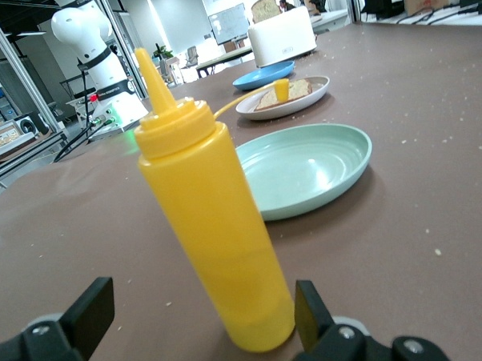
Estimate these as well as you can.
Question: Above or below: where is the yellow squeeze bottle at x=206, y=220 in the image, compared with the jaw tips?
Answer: above

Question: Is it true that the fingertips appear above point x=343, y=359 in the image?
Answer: yes

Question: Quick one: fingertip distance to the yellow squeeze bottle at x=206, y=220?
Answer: 1.7 in

